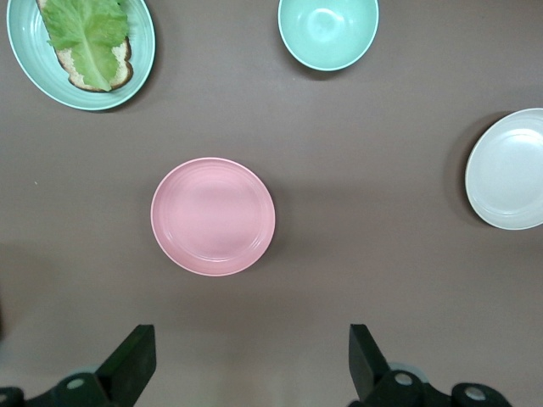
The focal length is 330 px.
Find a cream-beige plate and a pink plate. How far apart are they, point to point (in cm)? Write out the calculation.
Cream-beige plate: at (509, 170), depth ≈ 53.5 cm
Pink plate: at (213, 216), depth ≈ 54.9 cm
Gap across the image ≈ 49.4 cm
Depth gap = 54.9 - 53.5 = 1.4 cm
Total distance = √(gap across the image² + depth gap²) = √(49.4² + 1.4²) = 49.4 cm
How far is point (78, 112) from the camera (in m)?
0.504
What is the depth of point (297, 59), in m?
0.491
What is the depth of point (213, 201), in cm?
54.3
